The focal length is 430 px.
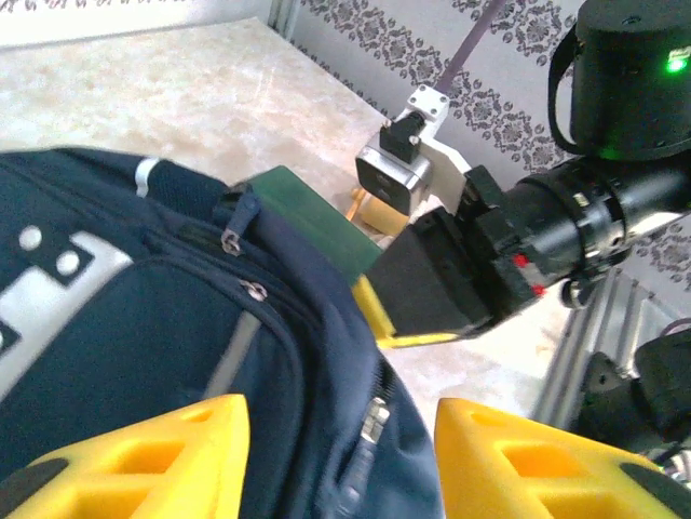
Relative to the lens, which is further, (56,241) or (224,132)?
(224,132)

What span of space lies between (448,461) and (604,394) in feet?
1.491

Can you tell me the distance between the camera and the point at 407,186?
0.240m

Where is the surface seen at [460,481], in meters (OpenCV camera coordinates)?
(0.022, 0.040, 0.077)

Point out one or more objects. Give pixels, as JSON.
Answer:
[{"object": "student bag", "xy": [163, 324]}]

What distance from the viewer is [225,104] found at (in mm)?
574

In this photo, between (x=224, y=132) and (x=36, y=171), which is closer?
(x=36, y=171)

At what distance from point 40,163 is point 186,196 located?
0.127 metres

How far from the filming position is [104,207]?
0.970ft

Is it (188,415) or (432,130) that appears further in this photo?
(432,130)

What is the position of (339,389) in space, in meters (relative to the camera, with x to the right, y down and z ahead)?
(0.000, 0.052, 0.175)

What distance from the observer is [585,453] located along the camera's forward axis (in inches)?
2.62

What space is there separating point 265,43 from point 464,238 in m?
0.648

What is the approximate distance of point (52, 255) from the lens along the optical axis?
271 millimetres

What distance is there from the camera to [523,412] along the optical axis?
0.435 meters

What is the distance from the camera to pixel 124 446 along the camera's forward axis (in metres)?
0.070

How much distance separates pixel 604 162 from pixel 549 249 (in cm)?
5.3

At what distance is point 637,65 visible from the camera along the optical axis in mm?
167
